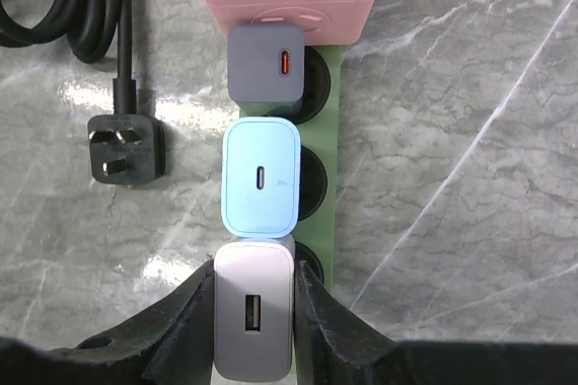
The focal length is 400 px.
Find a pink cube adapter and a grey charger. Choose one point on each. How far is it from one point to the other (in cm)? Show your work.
Pink cube adapter: at (287, 2), depth ≈ 12.9 cm
Grey charger: at (265, 71), depth ≈ 14.4 cm
Difference across the image ≈ 1.8 cm
Depth difference = 14.4 - 12.9 = 1.5 cm
Total distance = √(difference across the image² + depth difference²) = √(1.8² + 1.5²) = 2.3 cm
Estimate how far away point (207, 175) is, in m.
0.22
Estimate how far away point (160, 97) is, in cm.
21.3
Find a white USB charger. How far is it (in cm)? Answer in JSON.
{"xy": [254, 311], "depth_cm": 13.2}
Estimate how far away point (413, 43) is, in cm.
20.1
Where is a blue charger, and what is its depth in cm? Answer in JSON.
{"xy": [262, 177], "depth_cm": 14.1}
